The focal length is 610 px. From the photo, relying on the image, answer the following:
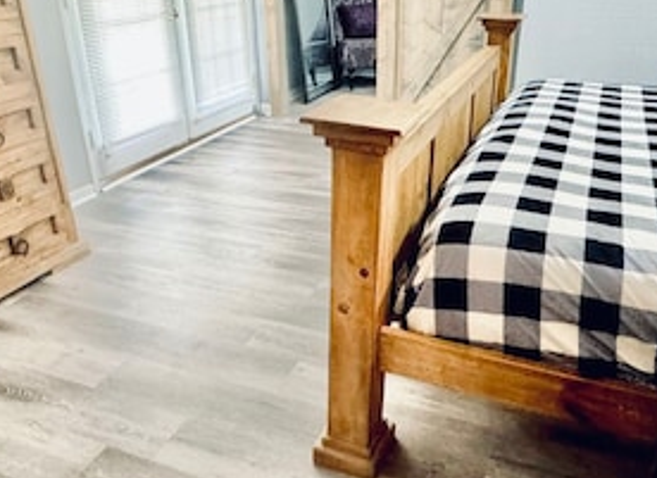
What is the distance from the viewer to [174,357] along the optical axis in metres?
2.09

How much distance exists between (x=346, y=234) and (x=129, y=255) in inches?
68.1

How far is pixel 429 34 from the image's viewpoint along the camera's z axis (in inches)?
165

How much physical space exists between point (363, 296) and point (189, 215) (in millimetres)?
1999

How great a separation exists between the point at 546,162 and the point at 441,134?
0.32m

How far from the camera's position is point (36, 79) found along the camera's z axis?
2.46 m

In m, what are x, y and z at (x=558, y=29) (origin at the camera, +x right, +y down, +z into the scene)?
(1.29, -1.18, 3.34)

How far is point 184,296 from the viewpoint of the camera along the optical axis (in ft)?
8.10

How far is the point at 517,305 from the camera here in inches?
49.9

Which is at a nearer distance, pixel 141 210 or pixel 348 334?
pixel 348 334

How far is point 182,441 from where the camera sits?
68.6 inches

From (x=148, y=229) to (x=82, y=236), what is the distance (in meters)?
0.31

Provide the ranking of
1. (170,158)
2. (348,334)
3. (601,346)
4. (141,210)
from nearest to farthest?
(601,346), (348,334), (141,210), (170,158)

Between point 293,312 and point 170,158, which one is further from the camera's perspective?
point 170,158

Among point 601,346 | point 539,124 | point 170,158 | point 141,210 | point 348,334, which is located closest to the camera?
point 601,346

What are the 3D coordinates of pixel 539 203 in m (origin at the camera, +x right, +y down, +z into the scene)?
(0.48, -0.08, 1.34)

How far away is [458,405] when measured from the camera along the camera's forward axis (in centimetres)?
185

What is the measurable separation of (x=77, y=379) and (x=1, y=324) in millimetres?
512

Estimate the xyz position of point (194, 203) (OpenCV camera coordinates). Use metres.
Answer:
(-0.73, -0.20, 3.36)

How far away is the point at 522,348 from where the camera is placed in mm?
1289

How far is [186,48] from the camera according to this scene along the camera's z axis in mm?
4031

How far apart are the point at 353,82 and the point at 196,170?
9.14 ft
